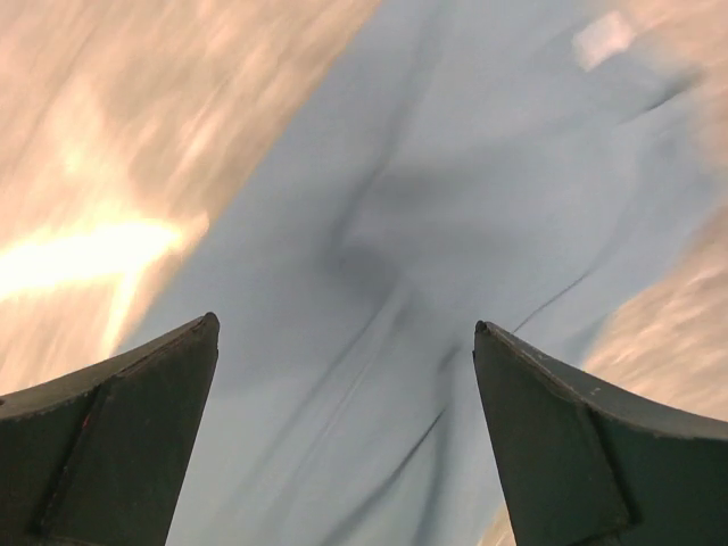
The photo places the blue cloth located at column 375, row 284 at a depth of 28.4 cm.
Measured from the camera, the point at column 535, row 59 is 30.5 cm away.
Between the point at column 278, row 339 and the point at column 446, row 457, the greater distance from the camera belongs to the point at column 446, row 457.
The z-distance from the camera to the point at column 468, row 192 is 29.8 cm.
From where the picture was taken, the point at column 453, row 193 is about 29.5 cm away.
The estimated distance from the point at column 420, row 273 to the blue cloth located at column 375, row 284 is 3.1 cm.
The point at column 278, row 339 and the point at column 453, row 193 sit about 14.7 cm from each other.
